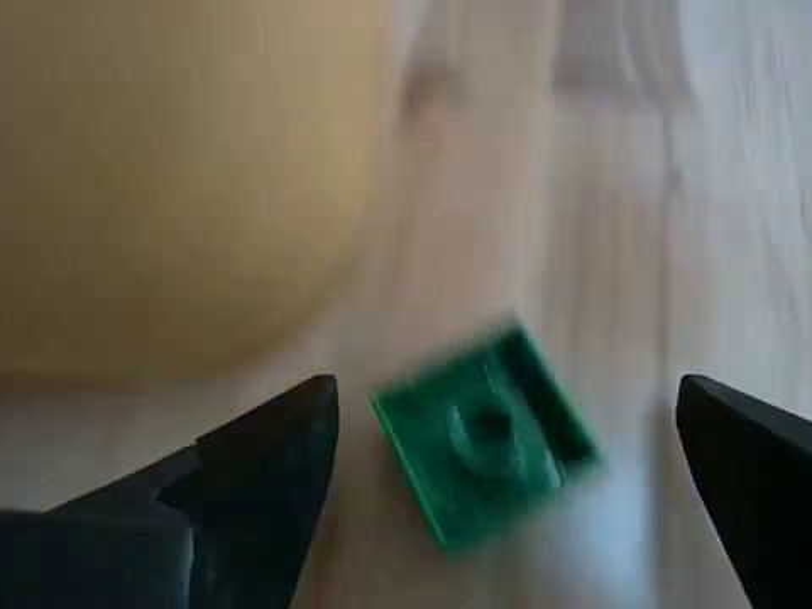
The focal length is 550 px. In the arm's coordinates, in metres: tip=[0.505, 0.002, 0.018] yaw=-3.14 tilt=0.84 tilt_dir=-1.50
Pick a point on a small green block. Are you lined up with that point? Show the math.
Small green block: pixel (486, 430)
Spot straight below the gripper: (507, 399)
Offset right in the picture ≈ -0.004 m
Offset up in the picture ≈ -0.008 m
Picture right, in the arm's axes = (cos(yaw), sin(yaw)) = (cos(-3.14), sin(-3.14)) = (-1.000, -0.002)
Picture up, in the arm's axes = (-sin(yaw), cos(yaw)) = (0.002, -1.000)
Move = offset right × picture right + offset up × picture up = -0.004 × (-1.000, -0.002) + (-0.008) × (0.002, -1.000) = (0.004, 0.008) m
New position = tip + move = (0.505, 0.002) + (0.004, 0.008) = (0.509, 0.010) m
Distance to move = √(0.004² + 0.008²) = 0.009 m
Lined up (within 0.02 m)? 0.009 < 0.02, so yes
